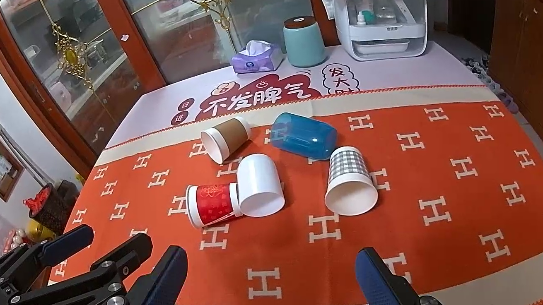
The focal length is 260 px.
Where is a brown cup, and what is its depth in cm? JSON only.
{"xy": [226, 138], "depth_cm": 47.4}
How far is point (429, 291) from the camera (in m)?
0.265
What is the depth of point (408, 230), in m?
0.327
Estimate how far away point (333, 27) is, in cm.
70.9
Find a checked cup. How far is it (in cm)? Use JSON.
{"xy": [349, 179], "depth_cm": 32.2}
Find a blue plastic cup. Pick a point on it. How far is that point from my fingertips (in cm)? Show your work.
Where the fingertips would meet: pixel (272, 255), depth ~ 12.9 cm
Blue plastic cup: pixel (304, 135), depth ~ 42.9 cm
Ahead = object depth - fingertip depth = 42.9 - 12.9 = 30.0 cm
Right of the fingertips ~ 5.8 cm
Down from the fingertips ~ -12.2 cm
Distance = sqrt(ahead**2 + right**2 + down**2) = sqrt(30.0**2 + 5.8**2 + (-12.2)**2) = 32.9 cm
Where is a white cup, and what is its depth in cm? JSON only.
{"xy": [260, 184], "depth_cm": 37.7}
